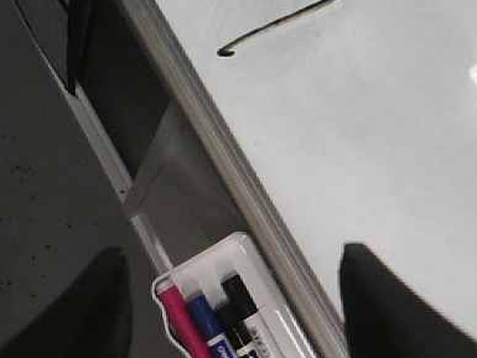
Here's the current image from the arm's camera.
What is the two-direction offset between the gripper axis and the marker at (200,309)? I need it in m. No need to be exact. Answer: 0.03 m left; 0.21 m down
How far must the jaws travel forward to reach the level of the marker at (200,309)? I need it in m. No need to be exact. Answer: 0.27 m
